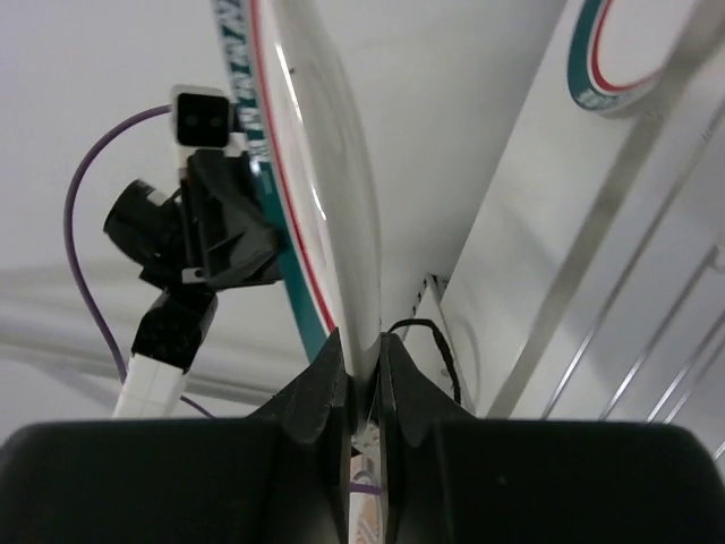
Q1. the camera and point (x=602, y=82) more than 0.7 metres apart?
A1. nope

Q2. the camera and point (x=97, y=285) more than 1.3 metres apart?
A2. nope

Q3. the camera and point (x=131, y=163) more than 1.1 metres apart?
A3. nope

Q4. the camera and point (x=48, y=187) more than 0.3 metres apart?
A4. yep

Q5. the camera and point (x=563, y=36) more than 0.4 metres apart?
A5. yep

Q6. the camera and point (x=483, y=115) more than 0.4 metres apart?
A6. yep

